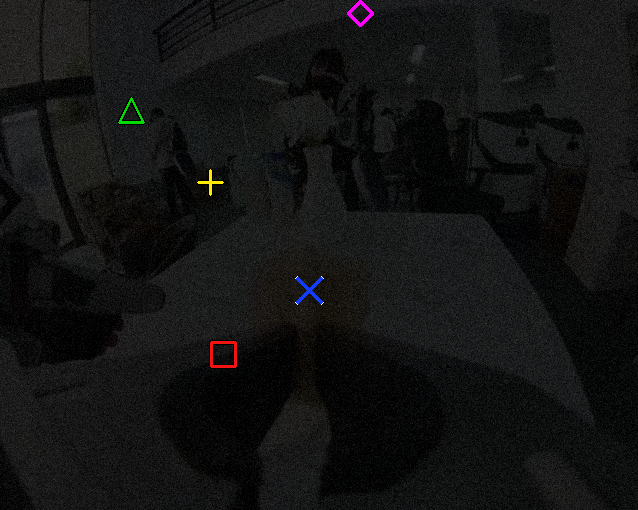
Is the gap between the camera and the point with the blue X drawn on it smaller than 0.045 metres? no
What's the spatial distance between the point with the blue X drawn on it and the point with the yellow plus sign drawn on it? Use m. approx 5.10 metres
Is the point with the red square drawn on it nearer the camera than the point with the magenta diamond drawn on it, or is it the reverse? The point with the red square drawn on it is closer to the camera.
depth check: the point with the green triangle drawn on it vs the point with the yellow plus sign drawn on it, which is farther The point with the yellow plus sign drawn on it sits farther back.
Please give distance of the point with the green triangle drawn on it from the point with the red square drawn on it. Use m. I get 4.86 metres.
